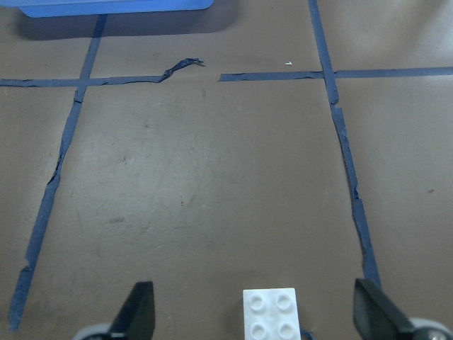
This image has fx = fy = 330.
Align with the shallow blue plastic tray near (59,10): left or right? left
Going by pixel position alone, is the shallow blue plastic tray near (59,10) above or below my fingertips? above
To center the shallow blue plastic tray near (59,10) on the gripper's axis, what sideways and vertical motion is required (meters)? left 0.194, up 0.207
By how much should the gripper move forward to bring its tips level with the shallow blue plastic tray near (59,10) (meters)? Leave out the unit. 0.216
